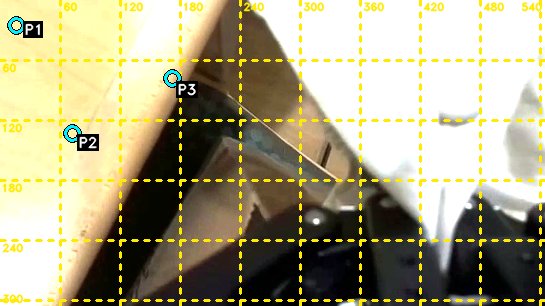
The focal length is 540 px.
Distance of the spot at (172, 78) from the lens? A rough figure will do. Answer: 242 millimeters
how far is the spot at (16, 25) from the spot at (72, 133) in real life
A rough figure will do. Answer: 51 millimeters
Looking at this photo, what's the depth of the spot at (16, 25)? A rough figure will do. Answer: 233 millimeters
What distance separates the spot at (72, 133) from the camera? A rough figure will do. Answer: 236 millimeters
